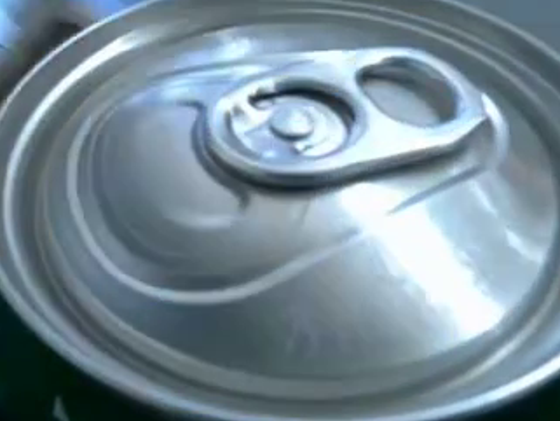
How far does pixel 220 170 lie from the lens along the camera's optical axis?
68 millimetres

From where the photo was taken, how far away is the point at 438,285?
0.064m

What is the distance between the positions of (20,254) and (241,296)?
0.026 metres

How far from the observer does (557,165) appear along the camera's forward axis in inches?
2.94

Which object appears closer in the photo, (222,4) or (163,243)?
(163,243)

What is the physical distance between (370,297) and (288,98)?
0.029 m

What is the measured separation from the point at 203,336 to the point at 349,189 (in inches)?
0.94

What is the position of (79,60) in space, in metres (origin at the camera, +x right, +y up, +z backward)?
(-0.029, 0.021, -0.078)

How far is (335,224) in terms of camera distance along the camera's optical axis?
6.6cm

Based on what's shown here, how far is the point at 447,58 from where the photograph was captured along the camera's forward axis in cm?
8.4

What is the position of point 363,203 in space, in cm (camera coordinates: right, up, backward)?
(0.9, 0.1, -6.7)

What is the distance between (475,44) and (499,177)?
0.077ft

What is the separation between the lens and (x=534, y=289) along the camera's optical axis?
6.6 cm

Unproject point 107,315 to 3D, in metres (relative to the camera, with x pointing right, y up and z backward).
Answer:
(-0.019, -0.011, -0.060)

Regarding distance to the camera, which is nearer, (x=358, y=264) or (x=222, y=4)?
(x=358, y=264)

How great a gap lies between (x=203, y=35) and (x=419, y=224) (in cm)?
4.2

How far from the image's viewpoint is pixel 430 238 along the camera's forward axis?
6.7cm

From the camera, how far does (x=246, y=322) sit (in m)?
0.061

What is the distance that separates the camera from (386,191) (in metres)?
0.068
